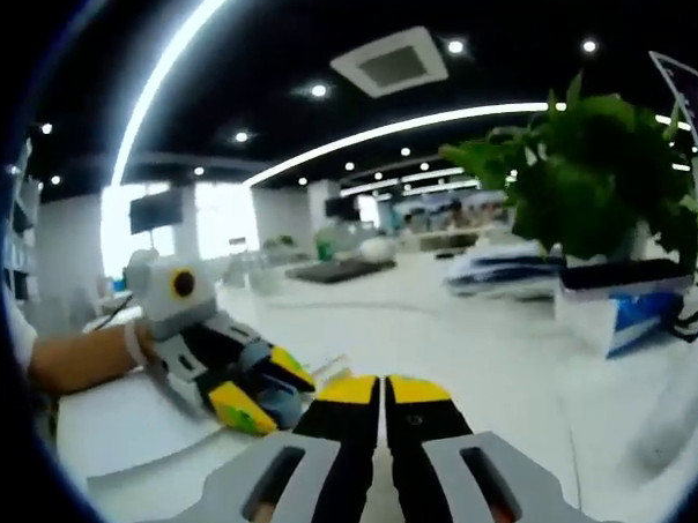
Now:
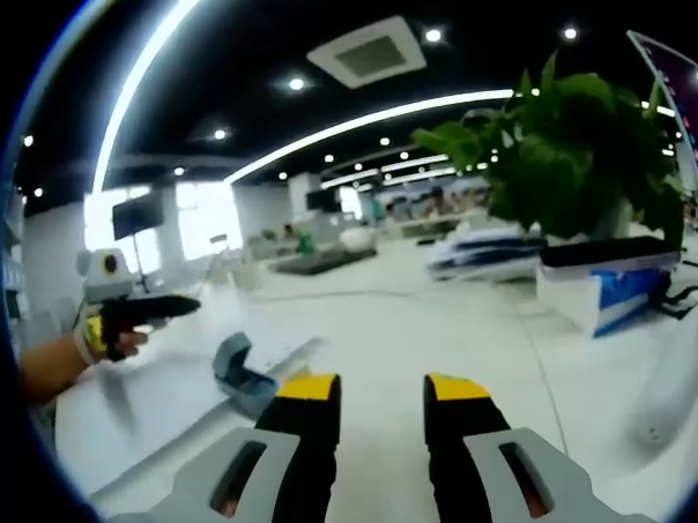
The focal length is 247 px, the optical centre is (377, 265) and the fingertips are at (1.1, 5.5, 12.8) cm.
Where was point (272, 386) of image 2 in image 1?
[291, 395]
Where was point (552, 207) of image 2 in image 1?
[574, 229]
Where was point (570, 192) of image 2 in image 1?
[591, 213]
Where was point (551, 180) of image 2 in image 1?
[574, 201]
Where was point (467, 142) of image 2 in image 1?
[493, 160]
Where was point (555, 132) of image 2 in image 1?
[578, 152]
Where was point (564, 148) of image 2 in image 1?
[587, 169]
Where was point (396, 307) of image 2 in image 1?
[416, 321]
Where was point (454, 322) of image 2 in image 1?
[473, 339]
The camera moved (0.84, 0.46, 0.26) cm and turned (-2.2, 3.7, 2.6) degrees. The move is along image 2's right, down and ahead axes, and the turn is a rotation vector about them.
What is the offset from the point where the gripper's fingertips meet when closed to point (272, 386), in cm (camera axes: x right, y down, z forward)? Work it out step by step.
In image 1: (291, 395)
Lens distortion: too large to triangulate
Depth by eye: about 13.6 cm
Right of the camera: about -6.8 cm
Down from the camera: about 7.9 cm
Offset = (right, down, depth) - fingertips = (-6.8, 7.9, 13.6) - (1.1, 5.5, 12.8) = (-7.9, 2.4, 0.8) cm
Between the fingers? no
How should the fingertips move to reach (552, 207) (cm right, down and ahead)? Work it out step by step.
In image 1: (574, 229)
Lens distortion: too large to triangulate
Depth by eye: about 18.0 cm
Right of the camera: about 16.2 cm
Down from the camera: about -5.4 cm
Offset = (right, down, depth) - fingertips = (16.2, -5.4, 18.0) - (1.1, 5.5, 12.8) = (15.1, -10.9, 5.2) cm
Between the fingers? no
